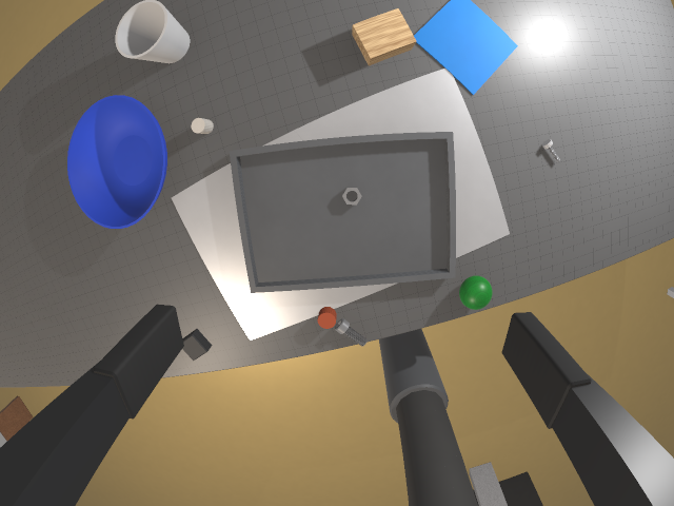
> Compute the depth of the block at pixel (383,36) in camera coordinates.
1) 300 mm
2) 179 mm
1) 300 mm
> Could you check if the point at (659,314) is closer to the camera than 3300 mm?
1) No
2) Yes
2) Yes
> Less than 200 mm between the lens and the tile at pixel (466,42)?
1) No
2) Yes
1) No
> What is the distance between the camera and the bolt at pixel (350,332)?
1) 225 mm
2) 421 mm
2) 421 mm
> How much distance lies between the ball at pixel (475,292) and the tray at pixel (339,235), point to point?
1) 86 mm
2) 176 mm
2) 176 mm
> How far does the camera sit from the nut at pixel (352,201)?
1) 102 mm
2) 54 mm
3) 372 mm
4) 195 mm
3) 372 mm
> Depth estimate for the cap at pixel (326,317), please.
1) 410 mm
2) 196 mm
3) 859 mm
1) 410 mm
